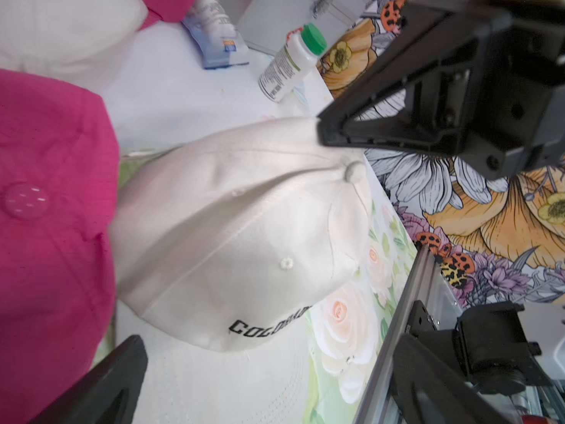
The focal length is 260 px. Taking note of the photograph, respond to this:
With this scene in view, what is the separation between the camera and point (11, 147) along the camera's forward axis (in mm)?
117

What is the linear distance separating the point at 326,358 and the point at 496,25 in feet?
0.949

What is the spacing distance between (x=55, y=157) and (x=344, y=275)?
174 mm

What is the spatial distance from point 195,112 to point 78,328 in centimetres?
22.8

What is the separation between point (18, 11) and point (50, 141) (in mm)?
75

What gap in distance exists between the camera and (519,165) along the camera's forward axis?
0.446ft

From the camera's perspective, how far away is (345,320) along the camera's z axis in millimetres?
333

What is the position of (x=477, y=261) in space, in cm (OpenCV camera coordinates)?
(44.5, 10.6, 61.1)

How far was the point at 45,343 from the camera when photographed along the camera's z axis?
0.392 ft

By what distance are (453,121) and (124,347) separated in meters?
0.182

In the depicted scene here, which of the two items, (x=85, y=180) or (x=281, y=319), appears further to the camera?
(x=281, y=319)

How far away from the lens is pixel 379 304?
0.405 m

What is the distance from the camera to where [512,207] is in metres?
0.547

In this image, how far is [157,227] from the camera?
5.89 inches

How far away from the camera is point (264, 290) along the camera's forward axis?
0.152m

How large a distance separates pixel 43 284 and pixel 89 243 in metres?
0.026

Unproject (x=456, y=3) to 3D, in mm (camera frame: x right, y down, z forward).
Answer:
(93, -104, 138)

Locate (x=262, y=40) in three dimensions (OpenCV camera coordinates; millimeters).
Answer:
(-35, -269, 424)

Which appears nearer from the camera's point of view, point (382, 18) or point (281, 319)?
point (281, 319)

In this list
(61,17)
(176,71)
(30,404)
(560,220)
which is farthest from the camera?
(560,220)

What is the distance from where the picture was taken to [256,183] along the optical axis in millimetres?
155

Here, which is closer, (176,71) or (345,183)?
(345,183)

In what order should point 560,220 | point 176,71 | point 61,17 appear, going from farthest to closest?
point 560,220
point 176,71
point 61,17
